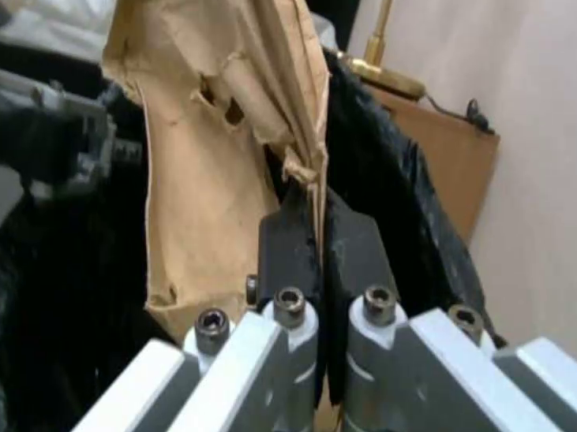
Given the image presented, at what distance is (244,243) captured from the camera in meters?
0.142

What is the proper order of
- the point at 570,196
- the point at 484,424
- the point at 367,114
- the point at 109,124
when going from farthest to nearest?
1. the point at 570,196
2. the point at 367,114
3. the point at 109,124
4. the point at 484,424

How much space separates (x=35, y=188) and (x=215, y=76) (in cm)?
11.3

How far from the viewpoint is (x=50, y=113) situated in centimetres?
18.1

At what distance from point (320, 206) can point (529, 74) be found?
825 millimetres

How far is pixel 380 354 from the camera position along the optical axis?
0.083 meters

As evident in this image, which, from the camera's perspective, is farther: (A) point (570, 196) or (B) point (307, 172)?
(A) point (570, 196)

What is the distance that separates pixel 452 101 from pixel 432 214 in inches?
29.42

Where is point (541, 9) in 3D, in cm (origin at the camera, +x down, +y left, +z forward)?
(-30.2, -49.2, 75.8)

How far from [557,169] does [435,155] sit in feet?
0.787

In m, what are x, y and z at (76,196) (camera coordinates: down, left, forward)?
(-0.008, 0.116, 0.207)

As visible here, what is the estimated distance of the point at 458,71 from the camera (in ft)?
2.911

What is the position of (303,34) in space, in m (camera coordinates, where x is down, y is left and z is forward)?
(-0.046, -0.005, 0.129)

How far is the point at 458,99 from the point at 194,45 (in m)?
0.859

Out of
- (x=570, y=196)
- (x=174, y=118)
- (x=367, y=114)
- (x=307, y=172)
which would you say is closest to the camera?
(x=307, y=172)

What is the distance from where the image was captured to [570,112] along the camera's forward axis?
0.710 m

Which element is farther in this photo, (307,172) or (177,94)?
(177,94)

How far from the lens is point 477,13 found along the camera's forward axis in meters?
0.861

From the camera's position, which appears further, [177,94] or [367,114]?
[367,114]

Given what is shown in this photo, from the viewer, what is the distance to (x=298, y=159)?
0.429 ft

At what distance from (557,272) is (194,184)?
0.774 metres

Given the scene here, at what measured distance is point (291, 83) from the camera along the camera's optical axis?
5.02 inches

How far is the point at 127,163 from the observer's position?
232 millimetres
